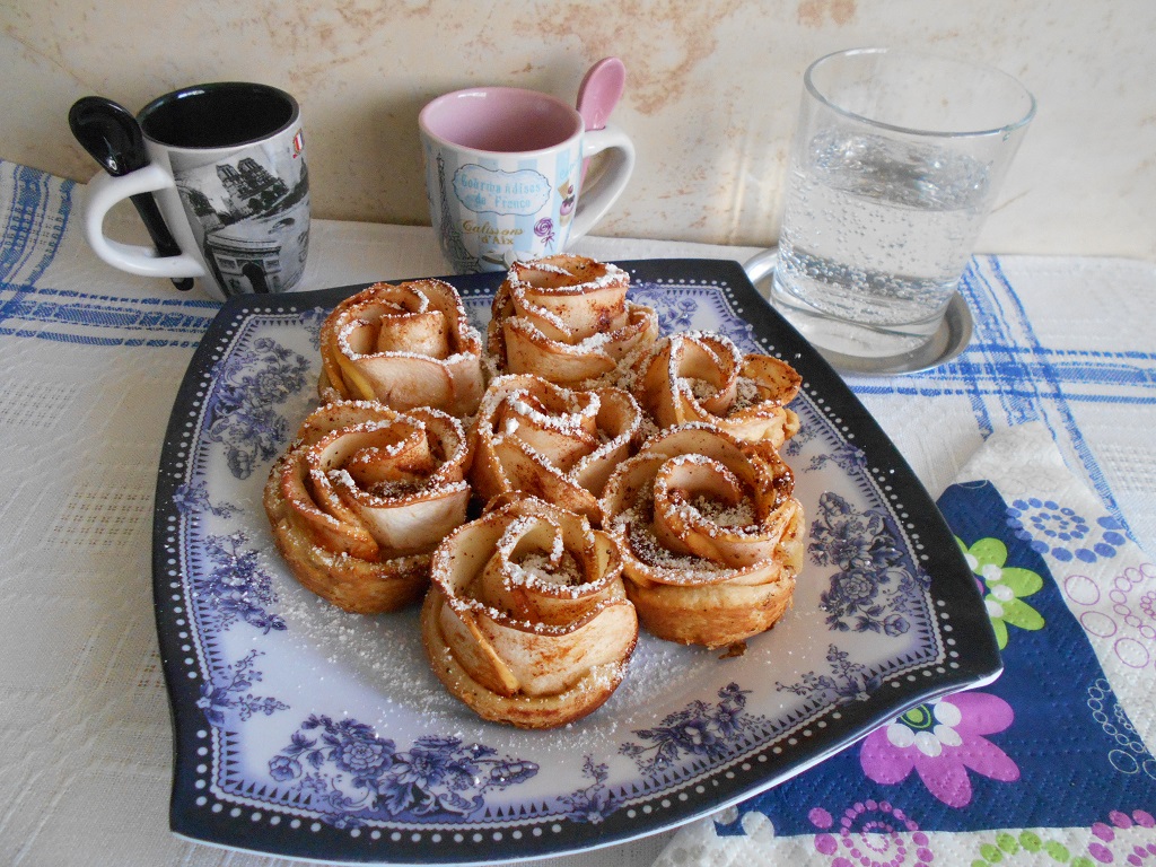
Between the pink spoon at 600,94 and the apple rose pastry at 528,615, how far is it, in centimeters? 23 cm.
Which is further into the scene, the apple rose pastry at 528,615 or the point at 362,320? The point at 362,320.
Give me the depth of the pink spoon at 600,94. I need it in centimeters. 45 cm.
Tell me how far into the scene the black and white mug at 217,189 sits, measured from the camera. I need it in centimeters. 41 cm.
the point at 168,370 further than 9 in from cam Yes.
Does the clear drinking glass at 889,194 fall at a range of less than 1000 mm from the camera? Yes.
